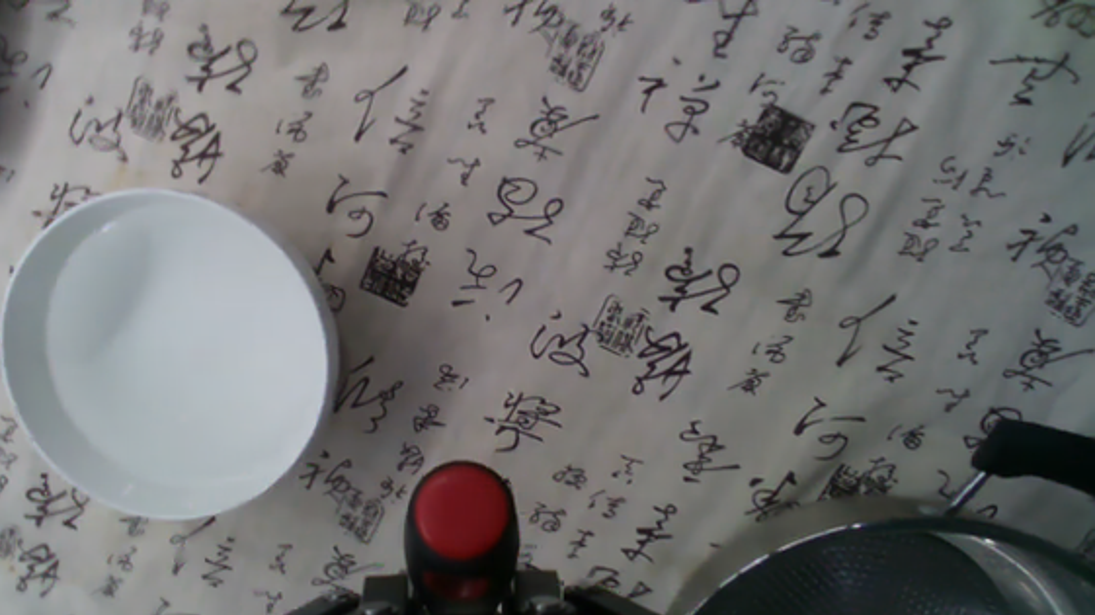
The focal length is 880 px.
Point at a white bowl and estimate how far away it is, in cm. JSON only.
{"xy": [168, 330], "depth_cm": 53.1}
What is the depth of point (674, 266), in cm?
50.9
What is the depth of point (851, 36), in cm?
47.6
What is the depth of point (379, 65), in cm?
50.5
